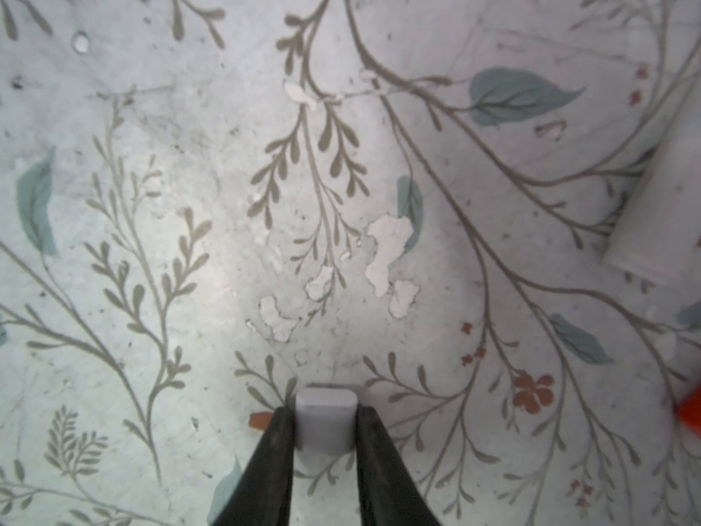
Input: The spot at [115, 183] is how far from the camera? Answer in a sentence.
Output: The spot at [115, 183] sits 3.0 inches from the camera.
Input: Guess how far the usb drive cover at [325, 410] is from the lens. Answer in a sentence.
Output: From the lens, the usb drive cover at [325, 410] is about 3.6 inches away.
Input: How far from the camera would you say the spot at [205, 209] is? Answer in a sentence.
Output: The depth of the spot at [205, 209] is 3.2 inches.
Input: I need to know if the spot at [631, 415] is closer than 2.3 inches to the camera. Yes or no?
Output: No.
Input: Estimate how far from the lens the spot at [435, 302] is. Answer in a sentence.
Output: From where the picture was taken, the spot at [435, 302] is about 3.8 inches away.
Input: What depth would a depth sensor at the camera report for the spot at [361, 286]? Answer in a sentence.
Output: The spot at [361, 286] appears at a camera distance of 3.6 inches.
